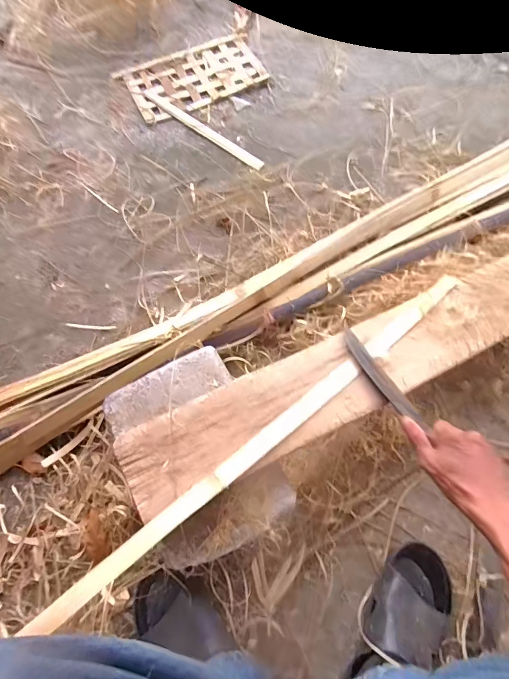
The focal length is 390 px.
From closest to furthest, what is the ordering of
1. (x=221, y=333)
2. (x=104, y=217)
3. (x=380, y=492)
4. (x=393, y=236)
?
(x=380, y=492)
(x=221, y=333)
(x=393, y=236)
(x=104, y=217)

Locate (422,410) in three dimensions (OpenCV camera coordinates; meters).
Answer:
(0.289, 0.122, 0.670)

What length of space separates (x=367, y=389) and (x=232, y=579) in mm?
337

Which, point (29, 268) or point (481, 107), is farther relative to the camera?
point (481, 107)

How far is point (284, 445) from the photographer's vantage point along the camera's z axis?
1.738 ft

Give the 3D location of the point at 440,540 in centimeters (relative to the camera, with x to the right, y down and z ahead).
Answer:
(28.4, 30.7, 59.5)

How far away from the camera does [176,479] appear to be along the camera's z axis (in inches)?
19.88

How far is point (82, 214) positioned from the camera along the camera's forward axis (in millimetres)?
863

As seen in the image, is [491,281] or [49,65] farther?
[49,65]

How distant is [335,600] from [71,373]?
54.2 centimetres

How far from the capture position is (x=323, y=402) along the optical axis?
1.827ft

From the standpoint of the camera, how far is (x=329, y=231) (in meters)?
0.815

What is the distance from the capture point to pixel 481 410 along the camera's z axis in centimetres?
66.9

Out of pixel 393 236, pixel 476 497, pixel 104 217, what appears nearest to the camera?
pixel 476 497

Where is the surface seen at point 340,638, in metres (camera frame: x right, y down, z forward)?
(0.123, 0.423, 0.552)

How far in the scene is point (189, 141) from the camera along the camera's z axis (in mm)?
938

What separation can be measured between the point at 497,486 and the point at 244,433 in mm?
311

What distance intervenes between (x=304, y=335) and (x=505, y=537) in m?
0.408

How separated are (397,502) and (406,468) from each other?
2.17 inches

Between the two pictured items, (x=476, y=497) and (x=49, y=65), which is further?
(x=49, y=65)

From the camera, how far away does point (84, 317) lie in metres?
0.770

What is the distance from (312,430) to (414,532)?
249 millimetres

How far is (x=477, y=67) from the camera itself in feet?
3.271
